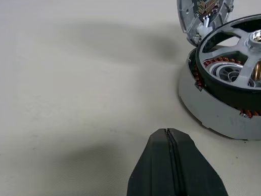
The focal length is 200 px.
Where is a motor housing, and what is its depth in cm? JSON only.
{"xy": [231, 115], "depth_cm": 12.7}
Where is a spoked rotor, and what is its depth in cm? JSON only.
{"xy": [256, 62], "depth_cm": 11.6}
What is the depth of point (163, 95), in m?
0.166
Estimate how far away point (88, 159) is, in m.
0.116
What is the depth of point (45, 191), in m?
0.101
